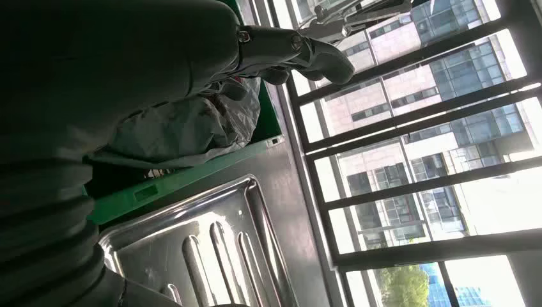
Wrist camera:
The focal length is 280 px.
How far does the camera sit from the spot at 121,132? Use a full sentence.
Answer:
The spot at 121,132 lies at roughly 25.5 centimeters from the camera.
